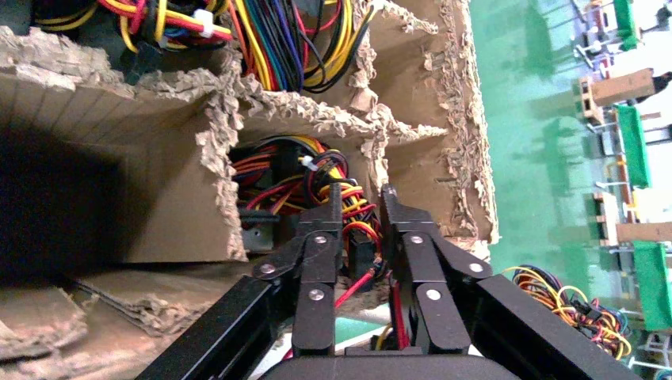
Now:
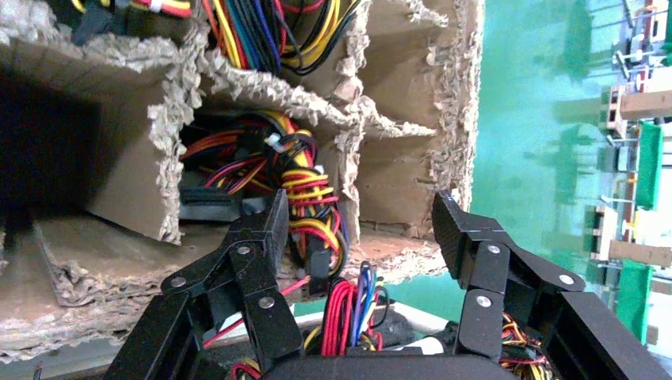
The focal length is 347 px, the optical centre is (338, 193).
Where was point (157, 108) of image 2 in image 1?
[204, 134]
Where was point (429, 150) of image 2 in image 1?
[444, 148]
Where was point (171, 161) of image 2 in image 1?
[225, 182]
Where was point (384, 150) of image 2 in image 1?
[399, 158]
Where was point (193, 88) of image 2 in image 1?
[234, 111]
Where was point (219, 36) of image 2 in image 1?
[249, 62]
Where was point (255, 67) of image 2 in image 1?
[284, 88]
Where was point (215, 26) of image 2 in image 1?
[246, 52]
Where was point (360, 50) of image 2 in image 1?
[369, 62]
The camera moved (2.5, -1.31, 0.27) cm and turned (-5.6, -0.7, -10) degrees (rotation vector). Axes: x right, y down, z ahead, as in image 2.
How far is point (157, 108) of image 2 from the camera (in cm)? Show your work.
In image 1: (204, 134)
Lens distortion: small
Without the rotation = (204, 134) rotated by (5.6, 0.7, 10) degrees = (221, 76)
Shift in x = 221 − 157 = 64 px
Pixels from centre = 221 − 338 = -117 px
Depth = (focal length × move right − pixels from centre × move ahead) / shift = (347 × 2.5 − (-117) × 0.27) / 64 = (867.5 − (-31.59)) / 64 = 899.09 / 64 = 14.0 cm
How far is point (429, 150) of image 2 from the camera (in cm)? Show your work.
In image 1: (444, 148)
Lens distortion: small
Without the rotation = (444, 148) rotated by (5.6, 0.7, 10) degrees = (460, 133)
Shift in x = 460 − 429 = 31 px
Pixels from centre = 460 − 338 = 122 px
Depth = (focal length × move right − pixels from centre × move ahead) / shift = (347 × 2.5 − 122 × 0.27) / 31 = (867.5 − 32.94) / 31 = 834.56 / 31 = 26.9 cm
